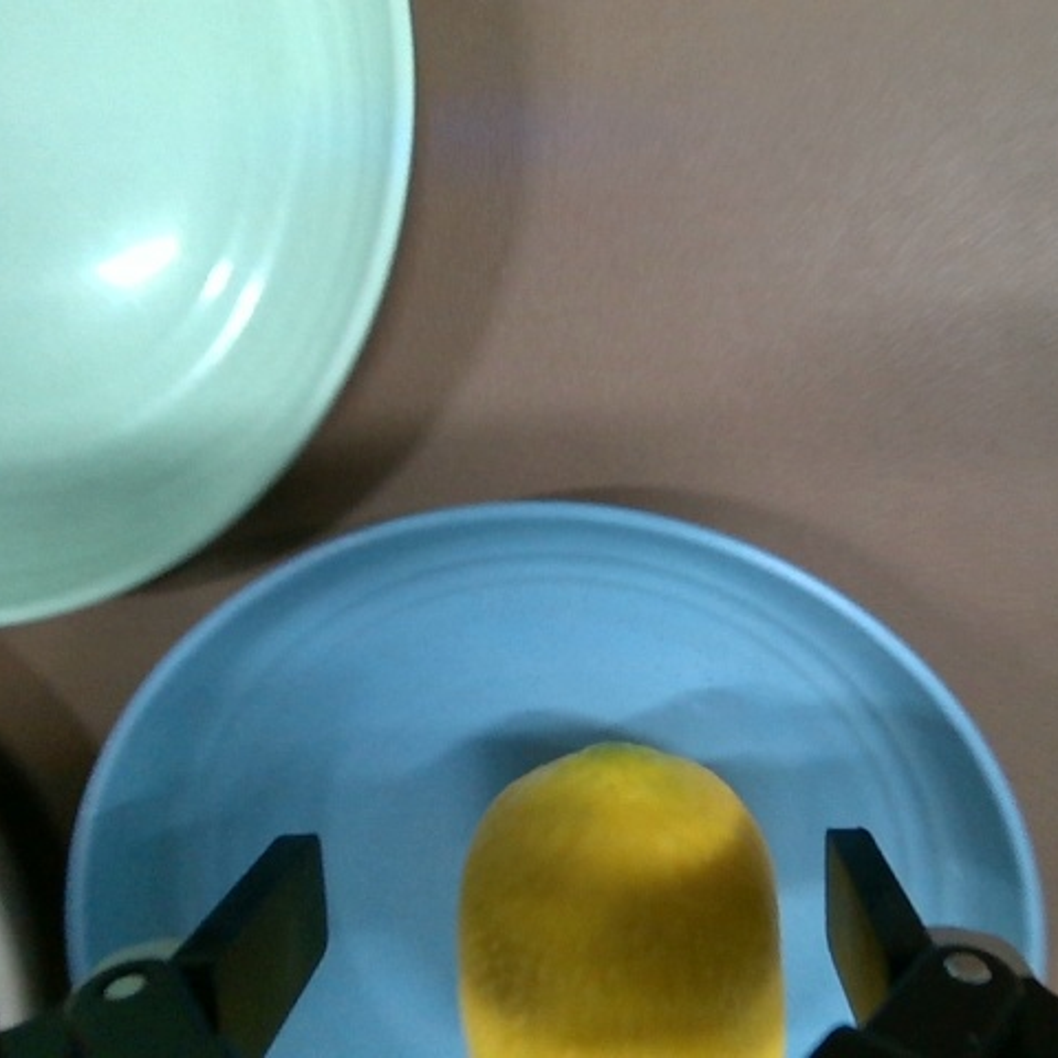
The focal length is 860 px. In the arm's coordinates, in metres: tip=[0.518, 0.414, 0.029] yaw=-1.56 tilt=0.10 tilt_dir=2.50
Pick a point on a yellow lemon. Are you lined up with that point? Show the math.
Yellow lemon: at (620, 904)
Going straight down, the gripper lands at: (577, 843)
Error right in the image: about 0.010 m
Error up in the image: about 0.004 m
Image right, in the arm's axes = (cos(yaw), sin(yaw)) = (cos(-1.56), sin(-1.56)) = (0.011, -1.000)
Image up, in the arm's axes = (-sin(yaw), cos(yaw)) = (1.000, 0.011)
Move = error right * image right + error up * image up = 0.010 * (0.011, -1.000) + 0.004 * (1.000, 0.011) = (0.004, -0.010) m
Target = tip + move = (0.518, 0.414) + (0.004, -0.010) = (0.522, 0.404) m
Length of the move = sqrt(0.004^2 + (-0.010)^2) = 0.011 m
Lined up (within 0.02 m)? 0.011 < 0.02, so yes
